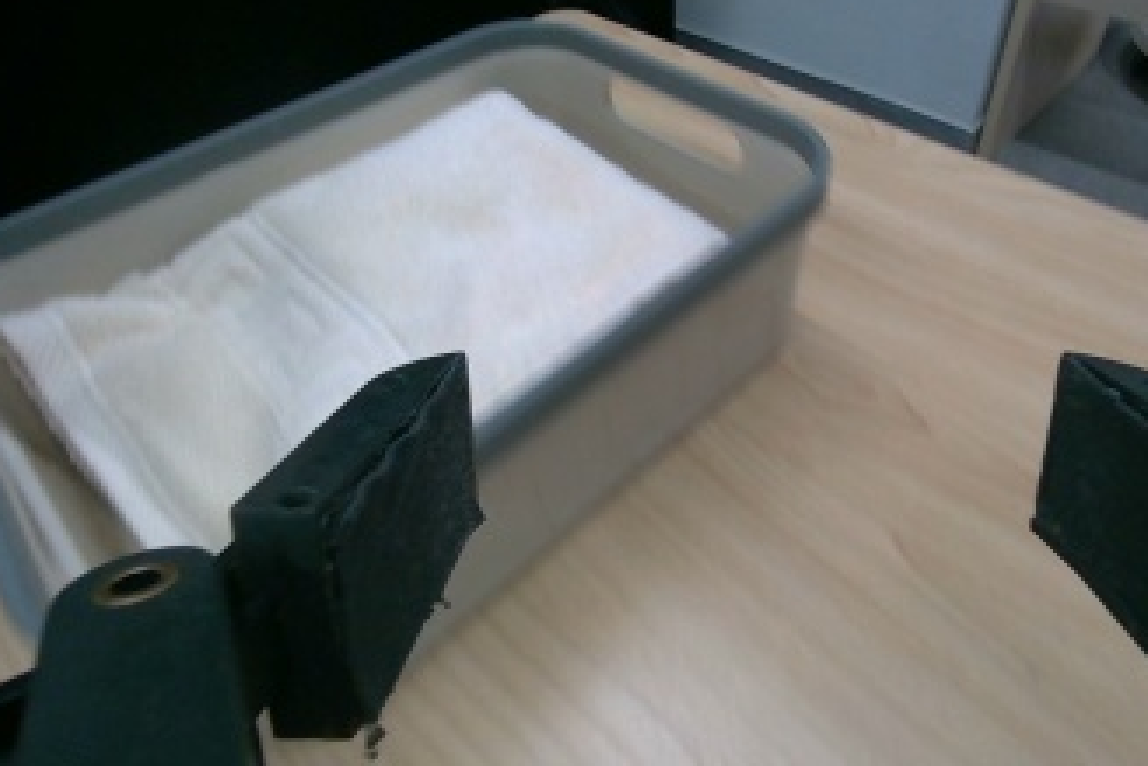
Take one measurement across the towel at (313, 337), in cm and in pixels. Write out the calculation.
Physical size ≈ 21.5 cm
Endpoints: (70, 451), (642, 185)
Apparent size = √((642 - 70)² + (451 - 185)²) = 631 px
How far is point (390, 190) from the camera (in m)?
0.298
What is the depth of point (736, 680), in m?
0.228
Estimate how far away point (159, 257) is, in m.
0.286
